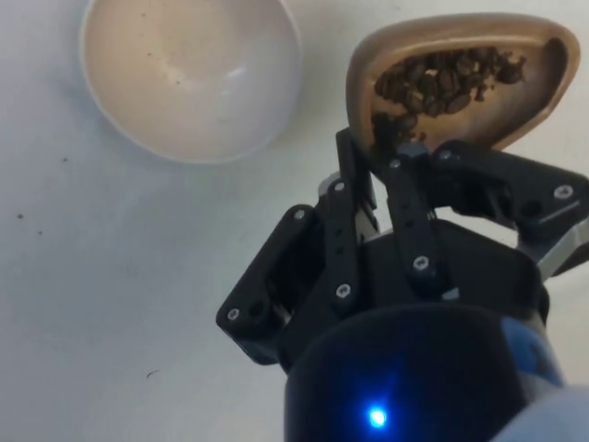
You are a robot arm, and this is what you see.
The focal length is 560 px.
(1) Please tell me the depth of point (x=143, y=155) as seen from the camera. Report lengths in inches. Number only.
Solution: 15.8
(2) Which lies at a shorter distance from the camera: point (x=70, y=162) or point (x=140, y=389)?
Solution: point (x=70, y=162)
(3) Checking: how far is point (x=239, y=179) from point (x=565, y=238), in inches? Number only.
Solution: 11.6
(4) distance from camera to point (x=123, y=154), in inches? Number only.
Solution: 15.7
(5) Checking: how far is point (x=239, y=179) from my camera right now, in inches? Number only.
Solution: 16.4
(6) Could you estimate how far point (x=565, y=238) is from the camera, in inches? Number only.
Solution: 5.7
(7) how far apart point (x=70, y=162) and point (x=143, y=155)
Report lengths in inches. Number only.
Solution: 2.0
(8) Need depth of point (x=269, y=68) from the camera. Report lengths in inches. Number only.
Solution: 14.0
